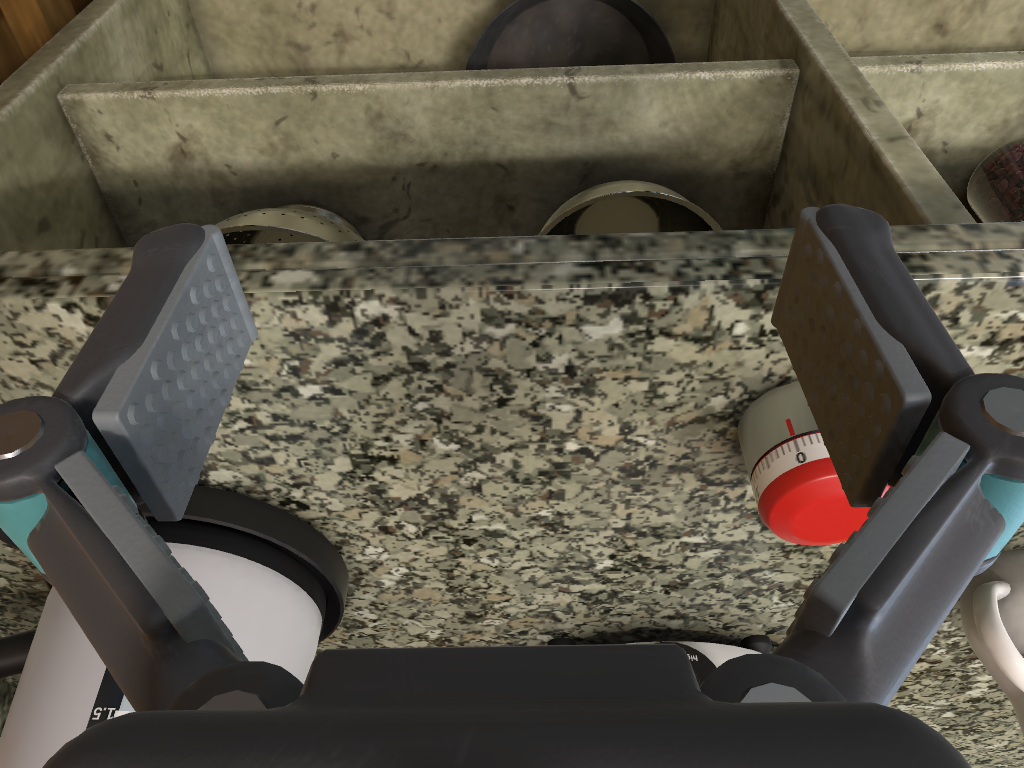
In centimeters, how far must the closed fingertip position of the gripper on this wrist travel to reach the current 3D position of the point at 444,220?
65.0

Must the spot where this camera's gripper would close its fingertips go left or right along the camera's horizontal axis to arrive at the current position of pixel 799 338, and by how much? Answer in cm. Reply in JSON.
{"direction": "right", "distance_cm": 4.9}

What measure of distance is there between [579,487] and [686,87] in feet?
1.362

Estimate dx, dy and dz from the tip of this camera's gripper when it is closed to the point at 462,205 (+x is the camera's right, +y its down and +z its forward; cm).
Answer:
(-4.9, -15.7, 61.7)

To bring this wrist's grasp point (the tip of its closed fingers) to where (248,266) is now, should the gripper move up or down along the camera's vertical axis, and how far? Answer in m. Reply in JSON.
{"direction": "up", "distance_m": 0.034}

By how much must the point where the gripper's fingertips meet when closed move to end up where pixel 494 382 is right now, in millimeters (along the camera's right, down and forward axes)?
(-8, 19, 234)

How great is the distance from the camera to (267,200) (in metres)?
0.748

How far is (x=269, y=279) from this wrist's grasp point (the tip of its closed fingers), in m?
0.231

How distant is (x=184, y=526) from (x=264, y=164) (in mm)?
421

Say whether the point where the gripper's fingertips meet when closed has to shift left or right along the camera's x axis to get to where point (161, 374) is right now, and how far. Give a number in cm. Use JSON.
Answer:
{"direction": "left", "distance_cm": 4.9}

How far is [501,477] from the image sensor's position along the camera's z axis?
42.2 cm

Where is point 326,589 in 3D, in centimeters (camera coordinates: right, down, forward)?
(-11.9, 13.1, 48.3)

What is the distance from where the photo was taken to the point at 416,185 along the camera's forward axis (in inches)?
28.98

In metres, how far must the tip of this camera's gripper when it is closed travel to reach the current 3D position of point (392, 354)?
0.228

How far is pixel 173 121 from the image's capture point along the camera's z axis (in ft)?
2.264

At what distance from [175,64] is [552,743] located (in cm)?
103.1

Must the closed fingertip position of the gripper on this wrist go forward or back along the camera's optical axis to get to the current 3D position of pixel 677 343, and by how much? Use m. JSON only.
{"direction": "forward", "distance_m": 0.215}

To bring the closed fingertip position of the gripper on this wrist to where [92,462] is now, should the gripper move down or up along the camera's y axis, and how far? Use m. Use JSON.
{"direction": "down", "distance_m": 0.030}

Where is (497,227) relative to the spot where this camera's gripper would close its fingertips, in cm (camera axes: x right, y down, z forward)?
(-1.4, -13.9, 63.5)

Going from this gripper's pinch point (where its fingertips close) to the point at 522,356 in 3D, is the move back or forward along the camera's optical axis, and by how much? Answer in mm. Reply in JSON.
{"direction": "forward", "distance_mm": 221}
